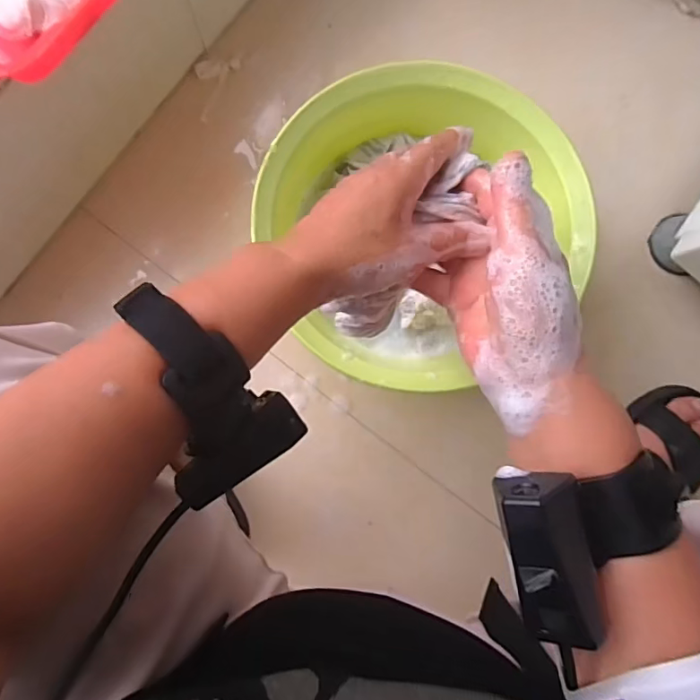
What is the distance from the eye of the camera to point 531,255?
247 millimetres

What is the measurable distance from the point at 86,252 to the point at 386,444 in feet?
1.497

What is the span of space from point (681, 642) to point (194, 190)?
2.086ft

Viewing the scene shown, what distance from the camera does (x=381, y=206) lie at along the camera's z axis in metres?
0.272

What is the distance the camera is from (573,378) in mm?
249

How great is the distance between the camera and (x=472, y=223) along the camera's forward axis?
0.300 meters

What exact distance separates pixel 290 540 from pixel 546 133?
55.0 cm

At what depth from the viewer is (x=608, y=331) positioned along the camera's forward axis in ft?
2.239

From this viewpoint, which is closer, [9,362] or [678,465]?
[9,362]

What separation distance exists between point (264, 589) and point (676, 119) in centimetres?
74.5

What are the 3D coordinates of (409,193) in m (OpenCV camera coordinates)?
(0.033, -0.089, 0.281)

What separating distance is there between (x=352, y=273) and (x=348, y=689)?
0.182 m

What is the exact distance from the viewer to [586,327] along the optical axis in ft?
2.242

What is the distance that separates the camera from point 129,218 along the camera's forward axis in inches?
24.84

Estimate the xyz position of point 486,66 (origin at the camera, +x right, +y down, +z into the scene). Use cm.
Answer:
(18.9, -39.8, 68.9)

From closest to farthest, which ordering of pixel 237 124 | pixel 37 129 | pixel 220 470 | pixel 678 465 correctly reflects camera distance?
pixel 220 470
pixel 37 129
pixel 678 465
pixel 237 124

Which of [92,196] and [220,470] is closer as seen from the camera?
[220,470]

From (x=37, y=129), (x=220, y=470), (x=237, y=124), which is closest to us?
(x=220, y=470)

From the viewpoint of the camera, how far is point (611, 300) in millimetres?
678

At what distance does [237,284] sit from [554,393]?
6.28 inches

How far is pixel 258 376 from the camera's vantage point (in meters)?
0.632

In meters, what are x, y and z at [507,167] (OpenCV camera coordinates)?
(0.082, -0.097, 0.264)

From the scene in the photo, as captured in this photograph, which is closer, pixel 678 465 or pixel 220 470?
pixel 220 470
